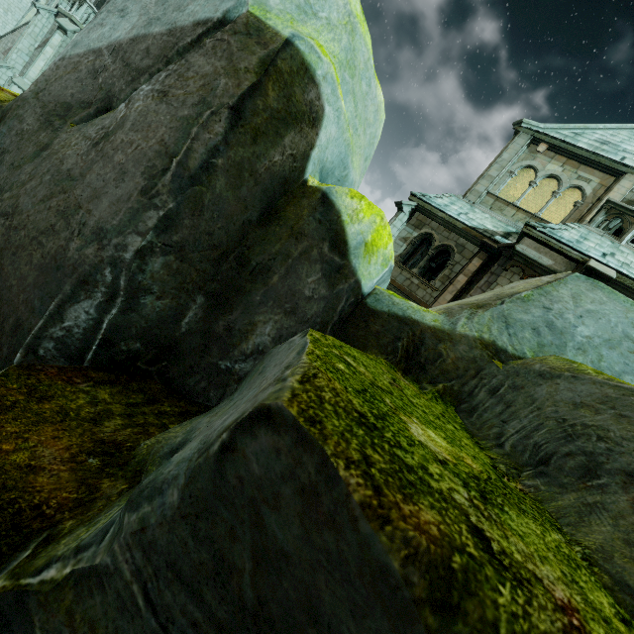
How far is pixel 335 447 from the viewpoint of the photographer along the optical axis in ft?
1.94

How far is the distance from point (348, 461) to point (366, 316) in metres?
1.91

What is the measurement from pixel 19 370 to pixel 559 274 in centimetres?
357

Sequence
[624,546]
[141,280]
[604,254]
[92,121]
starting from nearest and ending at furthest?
[624,546] → [141,280] → [92,121] → [604,254]

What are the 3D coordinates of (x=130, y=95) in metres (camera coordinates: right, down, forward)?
(-1.27, -1.50, 2.15)

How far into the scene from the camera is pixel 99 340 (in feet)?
6.00

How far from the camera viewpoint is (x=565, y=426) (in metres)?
1.37

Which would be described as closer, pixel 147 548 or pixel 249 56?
pixel 147 548

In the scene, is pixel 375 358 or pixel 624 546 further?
pixel 375 358

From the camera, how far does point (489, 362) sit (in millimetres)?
2148

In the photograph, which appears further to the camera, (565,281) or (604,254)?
(604,254)

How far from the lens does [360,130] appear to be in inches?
119

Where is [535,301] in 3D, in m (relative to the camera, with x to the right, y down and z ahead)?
(1.63, -0.11, 2.37)

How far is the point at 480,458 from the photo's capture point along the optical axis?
128 cm

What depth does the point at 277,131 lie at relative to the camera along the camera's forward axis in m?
2.05

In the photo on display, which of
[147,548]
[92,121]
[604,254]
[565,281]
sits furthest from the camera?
[604,254]

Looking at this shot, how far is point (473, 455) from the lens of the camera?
1.22 meters

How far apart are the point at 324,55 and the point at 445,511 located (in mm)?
2689

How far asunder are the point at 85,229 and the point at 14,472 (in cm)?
125

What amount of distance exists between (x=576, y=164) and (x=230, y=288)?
17.0 meters

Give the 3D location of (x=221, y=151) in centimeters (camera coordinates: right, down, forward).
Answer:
(-55, -96, 183)

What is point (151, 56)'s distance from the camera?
7.11 ft

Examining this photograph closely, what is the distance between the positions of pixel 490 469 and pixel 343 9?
3077 mm
